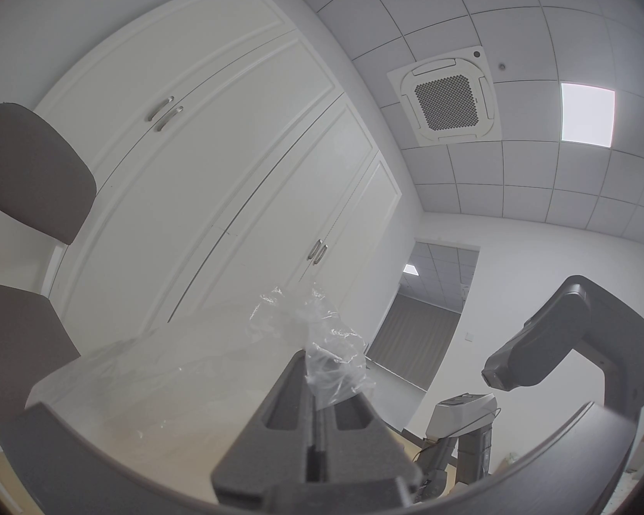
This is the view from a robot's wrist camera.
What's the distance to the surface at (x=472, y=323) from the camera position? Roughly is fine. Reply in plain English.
From where the picture was taken, the surface at (x=472, y=323) is about 1.9 meters away.
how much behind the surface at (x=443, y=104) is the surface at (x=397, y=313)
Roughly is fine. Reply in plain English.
The camera's distance to the surface at (x=397, y=313) is greater than its distance to the surface at (x=443, y=104) by 5.4 meters.
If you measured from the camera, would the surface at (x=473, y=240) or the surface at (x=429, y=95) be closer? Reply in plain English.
The surface at (x=473, y=240) and the surface at (x=429, y=95) differ in depth, and the closer of them is the surface at (x=429, y=95).
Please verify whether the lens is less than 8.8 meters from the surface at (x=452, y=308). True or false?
True.
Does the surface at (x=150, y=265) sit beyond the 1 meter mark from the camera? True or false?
False.
